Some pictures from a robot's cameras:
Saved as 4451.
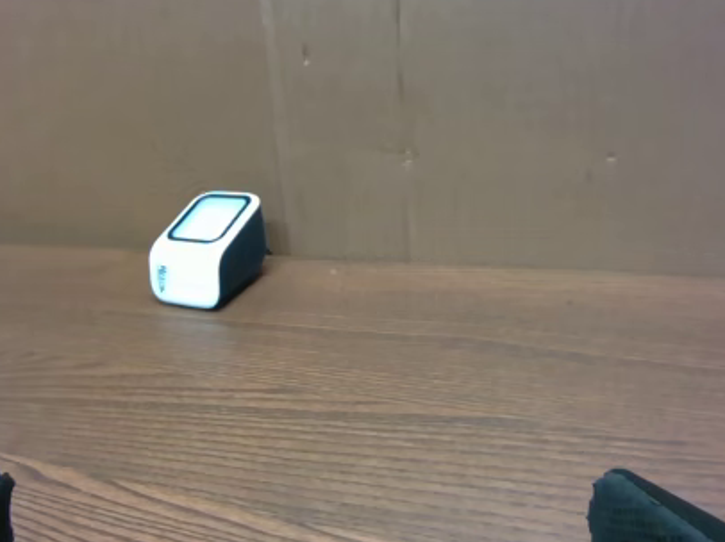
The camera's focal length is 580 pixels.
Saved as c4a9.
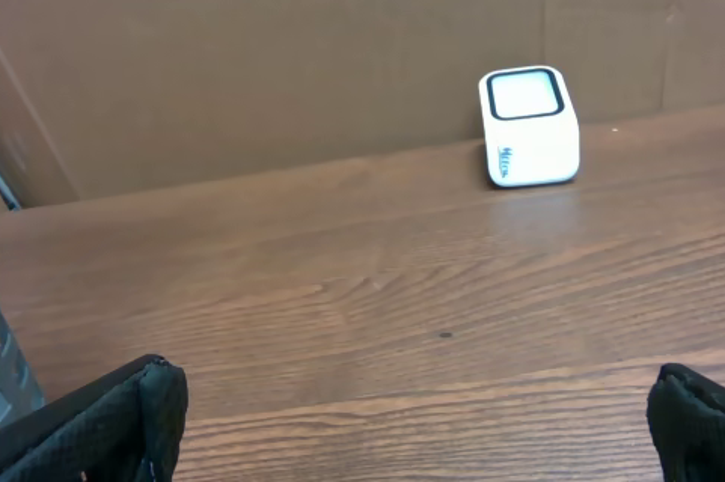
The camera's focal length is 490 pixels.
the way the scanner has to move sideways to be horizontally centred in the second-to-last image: right.
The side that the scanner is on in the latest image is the right.
